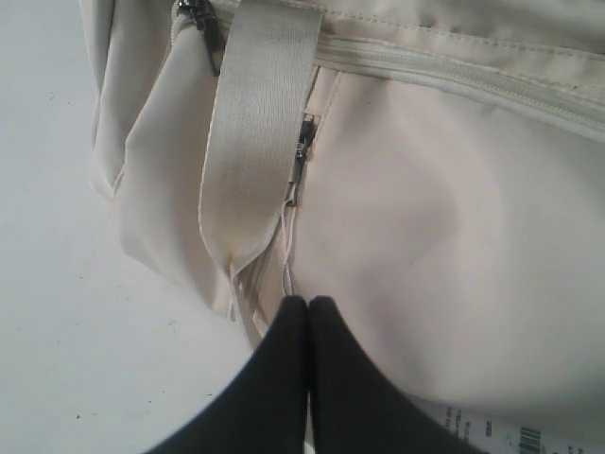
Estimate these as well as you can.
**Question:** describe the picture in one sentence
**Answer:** A close-up of a beige bag with zippers, dark zip pulls and a wide strap, lying on a white surface with part of a barcode showing at the bottom and a dark gripper tip in front.

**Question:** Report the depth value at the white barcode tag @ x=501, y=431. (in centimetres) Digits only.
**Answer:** 18.6

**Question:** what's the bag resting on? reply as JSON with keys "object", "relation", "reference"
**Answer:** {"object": "bag", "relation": "on", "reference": "white surface"}

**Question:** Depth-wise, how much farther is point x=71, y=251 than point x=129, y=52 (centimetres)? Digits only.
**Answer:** 7.2

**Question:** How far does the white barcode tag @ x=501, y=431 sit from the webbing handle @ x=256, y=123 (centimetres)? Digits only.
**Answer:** 15.9

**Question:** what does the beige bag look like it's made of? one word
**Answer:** Fabric

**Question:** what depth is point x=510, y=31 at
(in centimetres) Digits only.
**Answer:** 18.3

